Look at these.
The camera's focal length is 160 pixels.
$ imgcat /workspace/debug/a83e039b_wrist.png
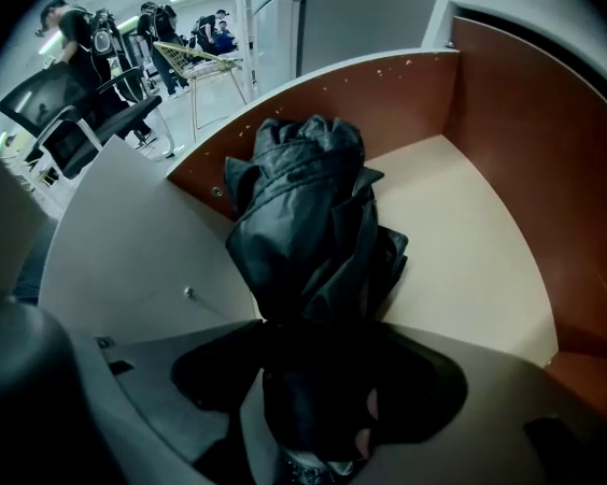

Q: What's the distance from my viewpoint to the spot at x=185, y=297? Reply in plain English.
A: From the lens, the spot at x=185, y=297 is about 93 mm away.
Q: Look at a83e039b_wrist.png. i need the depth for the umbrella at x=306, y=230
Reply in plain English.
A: The depth of the umbrella at x=306, y=230 is 82 mm.
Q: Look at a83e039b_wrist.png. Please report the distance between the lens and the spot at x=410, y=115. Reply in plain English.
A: The distance from the camera to the spot at x=410, y=115 is 105 mm.
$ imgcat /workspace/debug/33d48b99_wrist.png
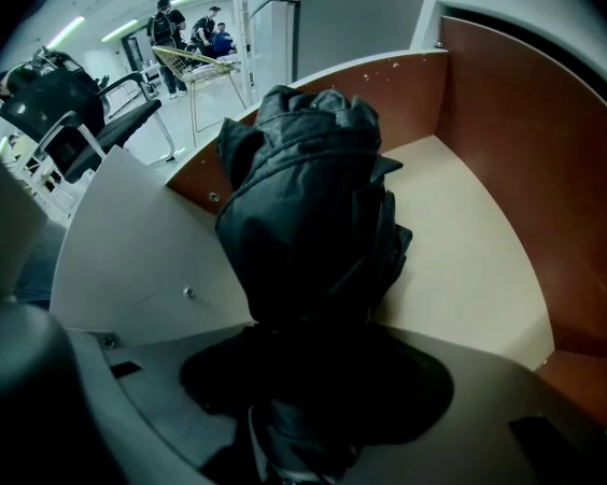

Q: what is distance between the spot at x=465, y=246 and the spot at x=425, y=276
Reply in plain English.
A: The Euclidean distance from the spot at x=465, y=246 to the spot at x=425, y=276 measures 44 mm.
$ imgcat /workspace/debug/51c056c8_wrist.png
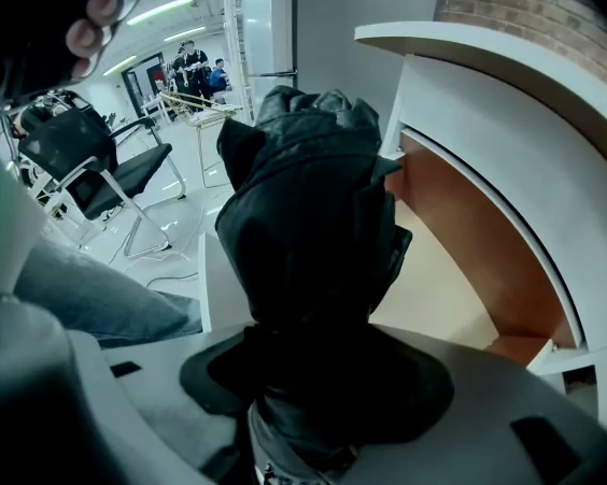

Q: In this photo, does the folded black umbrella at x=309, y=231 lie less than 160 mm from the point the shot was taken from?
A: yes
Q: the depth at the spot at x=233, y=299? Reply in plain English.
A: The z-distance from the camera to the spot at x=233, y=299 is 171 mm.
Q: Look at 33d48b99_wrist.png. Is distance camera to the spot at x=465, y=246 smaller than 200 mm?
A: yes
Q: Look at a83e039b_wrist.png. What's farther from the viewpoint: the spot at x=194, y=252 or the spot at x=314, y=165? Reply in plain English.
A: Of the spot at x=194, y=252 and the spot at x=314, y=165, the one farther from the camera is the spot at x=194, y=252.
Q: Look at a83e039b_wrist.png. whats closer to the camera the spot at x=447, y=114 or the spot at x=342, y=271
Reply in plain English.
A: Between the spot at x=447, y=114 and the spot at x=342, y=271, the one more in the foreground is the spot at x=342, y=271.
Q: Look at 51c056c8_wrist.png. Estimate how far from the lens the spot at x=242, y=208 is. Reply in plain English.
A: The spot at x=242, y=208 has a depth from the camera of 70 mm.
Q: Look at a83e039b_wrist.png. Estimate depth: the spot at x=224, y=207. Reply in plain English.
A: The scene depth at the spot at x=224, y=207 is 155 mm.
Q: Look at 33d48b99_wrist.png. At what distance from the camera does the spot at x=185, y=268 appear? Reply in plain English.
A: In camera coordinates, the spot at x=185, y=268 has a depth of 111 mm.
